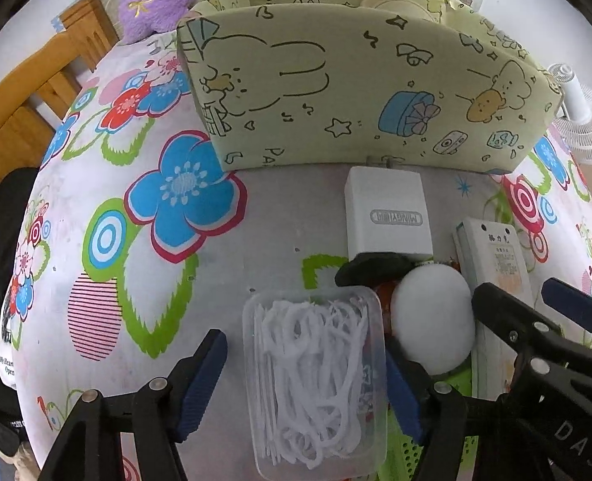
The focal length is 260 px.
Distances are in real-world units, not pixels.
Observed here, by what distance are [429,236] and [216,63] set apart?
4.65 inches

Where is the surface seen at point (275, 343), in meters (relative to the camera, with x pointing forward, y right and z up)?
(0.106, -0.009, -0.045)

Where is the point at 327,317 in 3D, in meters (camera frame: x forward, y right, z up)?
(0.107, 0.014, -0.034)

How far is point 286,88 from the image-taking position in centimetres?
9.1

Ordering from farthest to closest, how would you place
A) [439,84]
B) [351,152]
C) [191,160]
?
[191,160] > [351,152] > [439,84]

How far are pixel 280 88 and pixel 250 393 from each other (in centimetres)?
13.5

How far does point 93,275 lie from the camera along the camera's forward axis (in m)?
0.13

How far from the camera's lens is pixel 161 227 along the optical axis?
0.14 metres

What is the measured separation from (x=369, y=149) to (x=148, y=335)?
0.16 metres

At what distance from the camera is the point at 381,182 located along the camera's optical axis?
118 mm

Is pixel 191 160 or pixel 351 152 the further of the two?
pixel 191 160

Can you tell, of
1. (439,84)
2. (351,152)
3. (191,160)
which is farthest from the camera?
(191,160)

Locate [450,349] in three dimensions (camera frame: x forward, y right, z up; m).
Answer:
(0.095, 0.073, -0.049)

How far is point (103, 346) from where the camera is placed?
11.2 cm

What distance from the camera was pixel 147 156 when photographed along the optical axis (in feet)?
0.52

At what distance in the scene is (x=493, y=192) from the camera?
0.482 ft

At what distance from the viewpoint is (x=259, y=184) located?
0.14 m

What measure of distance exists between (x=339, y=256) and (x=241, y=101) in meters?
0.09

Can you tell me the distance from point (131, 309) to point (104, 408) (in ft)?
0.26

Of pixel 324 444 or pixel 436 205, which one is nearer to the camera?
pixel 324 444

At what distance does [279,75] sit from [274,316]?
0.342 feet

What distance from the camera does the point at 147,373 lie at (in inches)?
4.27
